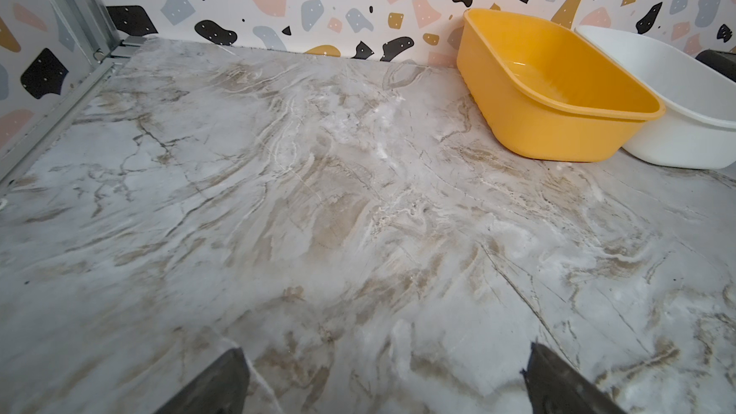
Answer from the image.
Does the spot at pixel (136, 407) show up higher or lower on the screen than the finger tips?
lower
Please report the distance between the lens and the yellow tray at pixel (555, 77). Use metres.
0.395
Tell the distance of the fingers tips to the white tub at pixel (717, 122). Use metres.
0.381
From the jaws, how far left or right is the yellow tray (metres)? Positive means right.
0.236
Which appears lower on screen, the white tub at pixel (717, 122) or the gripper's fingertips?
the gripper's fingertips
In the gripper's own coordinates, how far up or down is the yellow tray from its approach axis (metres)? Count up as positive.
0.054
